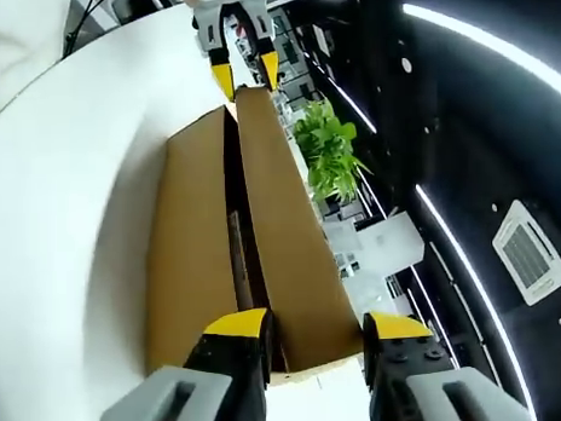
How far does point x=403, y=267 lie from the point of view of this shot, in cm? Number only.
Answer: 475.2
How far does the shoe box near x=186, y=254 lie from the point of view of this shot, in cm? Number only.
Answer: 18.2
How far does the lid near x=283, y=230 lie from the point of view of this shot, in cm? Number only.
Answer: 14.8
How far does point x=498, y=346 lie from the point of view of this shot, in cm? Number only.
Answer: 265.1
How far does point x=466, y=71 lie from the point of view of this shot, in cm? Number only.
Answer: 179.9
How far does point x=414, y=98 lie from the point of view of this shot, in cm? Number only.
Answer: 310.0
